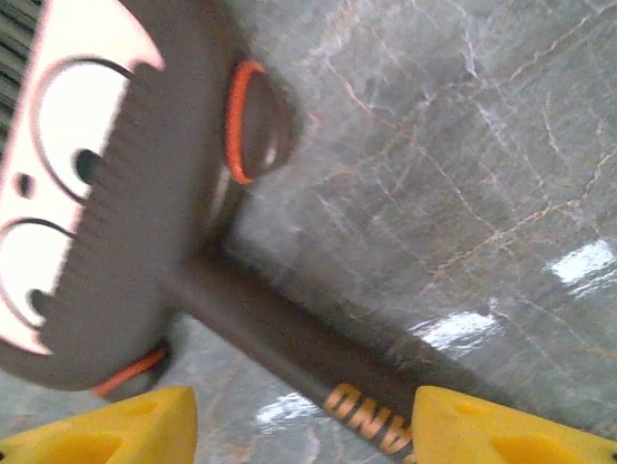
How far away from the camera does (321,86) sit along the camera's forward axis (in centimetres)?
11.7

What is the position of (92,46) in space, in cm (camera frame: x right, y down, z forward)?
(-5.5, -4.8, 11.1)

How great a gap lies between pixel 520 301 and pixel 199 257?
9.2 centimetres

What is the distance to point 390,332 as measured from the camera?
5.19 inches

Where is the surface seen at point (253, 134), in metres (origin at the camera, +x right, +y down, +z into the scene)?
(-0.014, -0.025, 0.113)

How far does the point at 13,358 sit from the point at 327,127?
137 millimetres

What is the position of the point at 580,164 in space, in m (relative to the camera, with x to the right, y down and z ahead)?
(0.067, -0.017, 0.108)

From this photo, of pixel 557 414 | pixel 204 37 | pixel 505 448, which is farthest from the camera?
pixel 557 414

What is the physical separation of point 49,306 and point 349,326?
0.319 feet

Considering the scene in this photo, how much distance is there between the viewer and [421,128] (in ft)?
0.38

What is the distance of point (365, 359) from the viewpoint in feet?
0.41

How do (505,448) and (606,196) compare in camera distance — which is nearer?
(505,448)

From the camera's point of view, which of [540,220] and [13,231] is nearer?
[540,220]

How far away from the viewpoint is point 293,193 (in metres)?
0.13

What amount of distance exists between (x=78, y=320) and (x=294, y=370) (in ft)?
0.24

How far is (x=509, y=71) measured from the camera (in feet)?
0.35

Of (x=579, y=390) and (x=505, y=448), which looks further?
(x=579, y=390)

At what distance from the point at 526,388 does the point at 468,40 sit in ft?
0.32

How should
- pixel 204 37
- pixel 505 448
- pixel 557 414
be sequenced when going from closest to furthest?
pixel 505 448 < pixel 204 37 < pixel 557 414

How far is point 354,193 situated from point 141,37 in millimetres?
67

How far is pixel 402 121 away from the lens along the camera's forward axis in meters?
0.12

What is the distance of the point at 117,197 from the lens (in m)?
0.12

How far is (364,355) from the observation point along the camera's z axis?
0.13 meters
